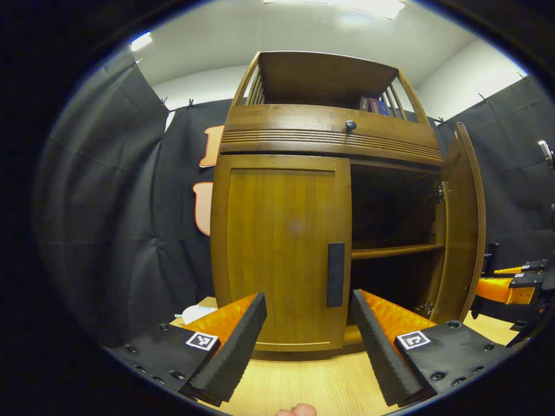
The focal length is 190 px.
What's the length of the vector from the spot at pixel x=236, y=275 to the wooden shoe cabinet near x=310, y=190? (Unit: m) Return JSON.
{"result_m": 0.241}
what depth is the wooden shoe cabinet near x=310, y=190 at
(Unit: m) Return JSON.
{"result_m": 0.356}
How far is it from the spot at pixel x=425, y=265 over to the spot at pixel x=443, y=183? (Unit: m) Return JSON.
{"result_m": 0.278}
